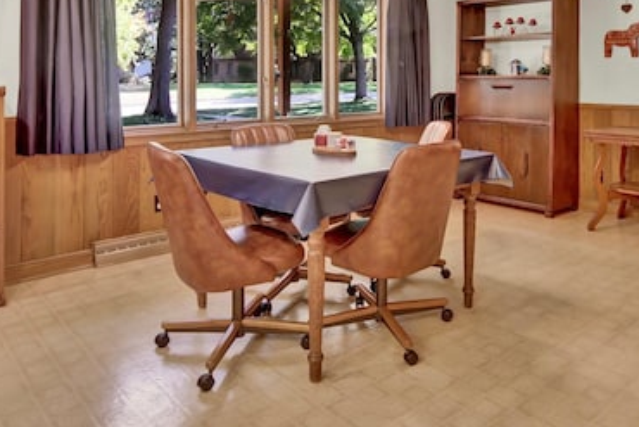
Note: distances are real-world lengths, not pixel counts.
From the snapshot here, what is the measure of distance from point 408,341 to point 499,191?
343 centimetres

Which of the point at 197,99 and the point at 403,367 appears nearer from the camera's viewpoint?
the point at 403,367

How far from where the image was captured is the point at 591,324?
2887 mm

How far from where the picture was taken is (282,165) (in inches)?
112

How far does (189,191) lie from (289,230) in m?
0.76

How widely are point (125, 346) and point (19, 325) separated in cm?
68

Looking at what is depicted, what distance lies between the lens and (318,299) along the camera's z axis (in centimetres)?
252

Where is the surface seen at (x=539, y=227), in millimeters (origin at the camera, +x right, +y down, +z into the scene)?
(1789, 116, 4820)

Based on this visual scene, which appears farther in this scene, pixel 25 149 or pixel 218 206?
pixel 218 206

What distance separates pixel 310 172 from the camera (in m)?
2.64

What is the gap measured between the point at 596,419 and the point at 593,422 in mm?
30

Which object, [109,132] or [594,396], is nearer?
[594,396]

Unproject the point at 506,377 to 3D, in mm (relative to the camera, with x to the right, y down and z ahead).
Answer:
(750, 653, 2428)

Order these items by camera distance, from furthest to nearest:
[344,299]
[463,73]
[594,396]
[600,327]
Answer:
[463,73]
[344,299]
[600,327]
[594,396]

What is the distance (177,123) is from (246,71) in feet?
2.43

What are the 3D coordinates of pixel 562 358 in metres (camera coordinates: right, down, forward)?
(1.04, 0.62, 2.56)

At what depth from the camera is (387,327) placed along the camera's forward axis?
2.90 metres

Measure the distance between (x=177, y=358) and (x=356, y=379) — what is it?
804 millimetres

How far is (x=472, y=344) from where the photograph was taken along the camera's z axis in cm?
275

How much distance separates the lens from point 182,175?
7.97ft

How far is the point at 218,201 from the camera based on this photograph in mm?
4847

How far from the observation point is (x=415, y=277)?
12.2 feet

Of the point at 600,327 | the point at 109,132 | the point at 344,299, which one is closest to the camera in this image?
the point at 600,327
